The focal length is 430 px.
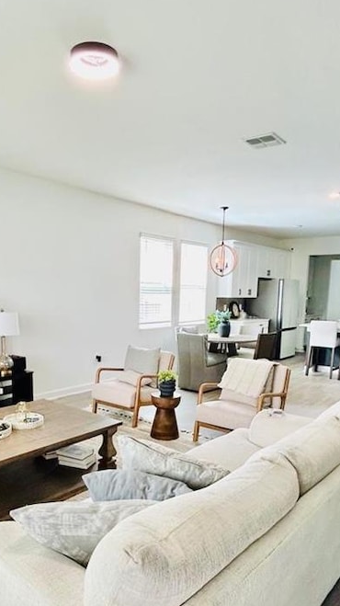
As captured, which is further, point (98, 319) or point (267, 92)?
point (98, 319)

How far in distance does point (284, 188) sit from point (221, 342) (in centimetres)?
230

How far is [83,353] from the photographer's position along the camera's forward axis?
588cm

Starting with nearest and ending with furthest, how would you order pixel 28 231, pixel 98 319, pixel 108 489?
pixel 108 489 → pixel 28 231 → pixel 98 319

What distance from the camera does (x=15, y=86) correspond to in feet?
9.61

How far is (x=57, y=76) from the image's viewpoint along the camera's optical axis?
9.19ft

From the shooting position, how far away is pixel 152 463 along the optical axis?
5.07 feet

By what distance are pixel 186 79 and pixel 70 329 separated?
3.58 meters

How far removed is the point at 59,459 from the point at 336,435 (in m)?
2.03

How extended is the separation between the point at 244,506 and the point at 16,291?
4.40 metres

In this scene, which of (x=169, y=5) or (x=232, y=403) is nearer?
(x=169, y=5)

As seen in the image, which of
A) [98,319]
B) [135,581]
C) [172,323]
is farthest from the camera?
[172,323]

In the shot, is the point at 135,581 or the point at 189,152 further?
the point at 189,152

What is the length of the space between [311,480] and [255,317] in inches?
336

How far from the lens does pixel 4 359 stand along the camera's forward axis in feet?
14.4

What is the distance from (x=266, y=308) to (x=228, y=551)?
9.05 m

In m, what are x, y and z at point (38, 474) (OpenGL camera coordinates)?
(-0.93, -1.21, -2.84)

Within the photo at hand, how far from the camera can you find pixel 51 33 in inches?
93.3

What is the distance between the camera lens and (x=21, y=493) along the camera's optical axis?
8.37ft

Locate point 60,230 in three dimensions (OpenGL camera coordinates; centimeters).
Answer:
(-140, 89, -552)

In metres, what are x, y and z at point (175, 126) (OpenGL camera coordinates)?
(0.03, 1.37, -3.65)

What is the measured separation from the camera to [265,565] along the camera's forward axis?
1.06m

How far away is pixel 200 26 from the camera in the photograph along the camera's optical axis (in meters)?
2.36
